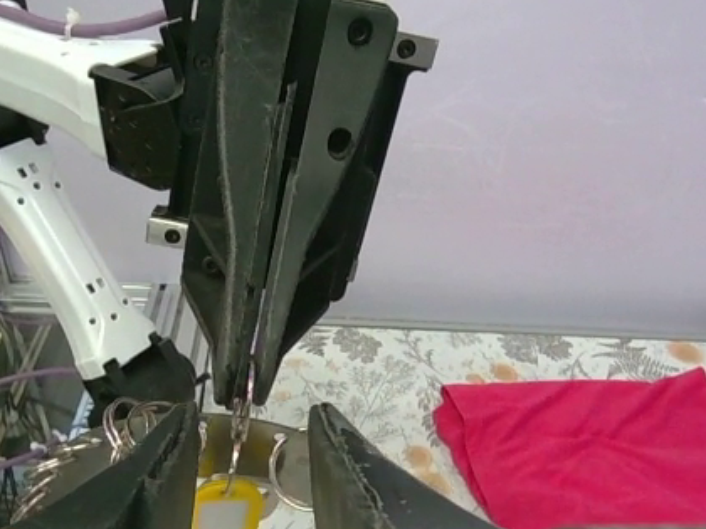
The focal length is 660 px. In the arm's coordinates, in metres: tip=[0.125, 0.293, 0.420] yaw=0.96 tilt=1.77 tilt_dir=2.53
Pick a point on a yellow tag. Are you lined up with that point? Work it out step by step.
Yellow tag: pixel (224, 514)
Where the gripper would land if lowered straight down: below the picture
Gap right in the picture ~ -0.009 m
Gap up in the picture ~ 0.008 m
Picture right, in the arm's axes = (cos(yaw), sin(yaw)) = (cos(0.96), sin(0.96)) = (0.574, 0.819)
Picture up, in the arm's axes = (-sin(yaw), cos(yaw)) = (-0.819, 0.574)
Move = gap right * picture right + gap up * picture up = -0.009 * (0.574, 0.819) + 0.008 * (-0.819, 0.574) = (-0.012, -0.003) m
Target = tip + move = (0.125, 0.293) + (-0.012, -0.003) = (0.113, 0.290) m
Distance to move = sqrt((-0.012)**2 + (-0.003)**2) = 0.012 m
Lined up (within 0.02 m)? 0.012 < 0.02, so yes
